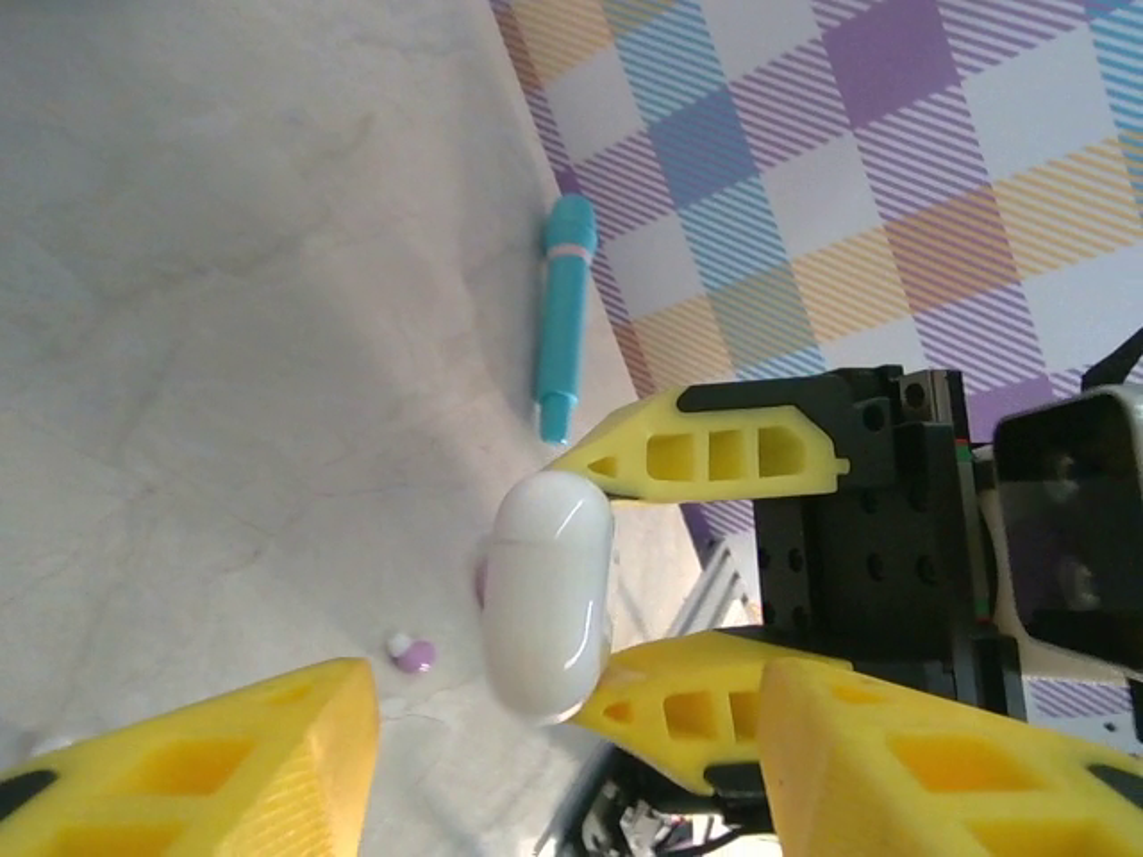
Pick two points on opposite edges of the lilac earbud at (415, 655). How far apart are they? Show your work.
Physical span ≈ 2.6 cm
Edges: (387, 648), (433, 661)
Span in the image = √((433 - 387)² + (661 - 648)²) = 48 px
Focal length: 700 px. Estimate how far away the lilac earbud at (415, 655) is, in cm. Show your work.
Distance from the camera = focal length · physical span / span in the image = 700 · 2.6 / 48 = 37.9 cm
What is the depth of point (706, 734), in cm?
14.7
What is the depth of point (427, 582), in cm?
39.9
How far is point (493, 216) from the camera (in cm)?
56.0
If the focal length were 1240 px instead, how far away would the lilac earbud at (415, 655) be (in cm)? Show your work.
Distance from the camera = focal length · physical span / span in the image = 1240 · 2.6 / 48 = 67.2 cm
